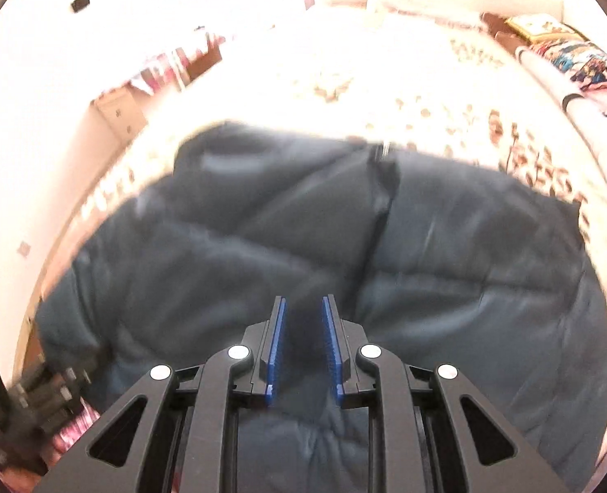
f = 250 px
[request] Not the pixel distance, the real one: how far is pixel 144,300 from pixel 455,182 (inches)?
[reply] Best guess: 10.3 in.
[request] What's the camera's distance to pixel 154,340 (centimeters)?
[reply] Its depth is about 15.4 cm.
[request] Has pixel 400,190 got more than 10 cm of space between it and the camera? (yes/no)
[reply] Yes
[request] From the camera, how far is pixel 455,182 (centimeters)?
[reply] Roughly 17.8 cm from the viewpoint.
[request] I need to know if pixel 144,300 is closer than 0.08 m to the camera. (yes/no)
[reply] No
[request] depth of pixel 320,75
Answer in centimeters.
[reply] Looks like 43.6 cm.
